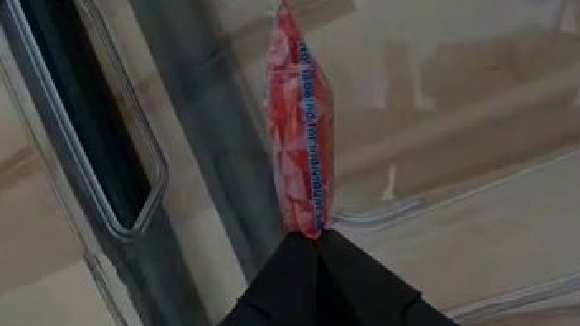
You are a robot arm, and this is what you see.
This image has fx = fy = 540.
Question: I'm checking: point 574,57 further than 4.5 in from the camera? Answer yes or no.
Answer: yes

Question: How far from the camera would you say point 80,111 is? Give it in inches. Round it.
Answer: 8 in

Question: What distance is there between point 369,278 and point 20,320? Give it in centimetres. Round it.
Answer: 24 cm

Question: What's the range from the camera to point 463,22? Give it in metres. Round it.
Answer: 0.18 m

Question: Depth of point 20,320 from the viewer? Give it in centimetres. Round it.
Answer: 26 cm

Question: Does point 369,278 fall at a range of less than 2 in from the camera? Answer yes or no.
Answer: no

